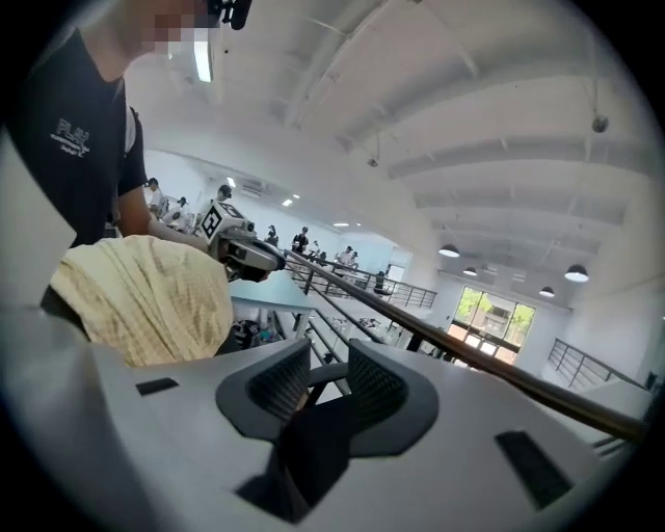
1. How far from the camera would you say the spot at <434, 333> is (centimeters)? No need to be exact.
66 cm
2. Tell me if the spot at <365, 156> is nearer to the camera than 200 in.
yes
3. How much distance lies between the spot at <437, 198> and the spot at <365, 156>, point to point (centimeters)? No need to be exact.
264 cm
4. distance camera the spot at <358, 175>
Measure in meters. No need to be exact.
3.71 m
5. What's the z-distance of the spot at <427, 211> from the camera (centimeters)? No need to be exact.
489 cm
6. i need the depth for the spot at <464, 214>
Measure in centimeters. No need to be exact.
389 cm
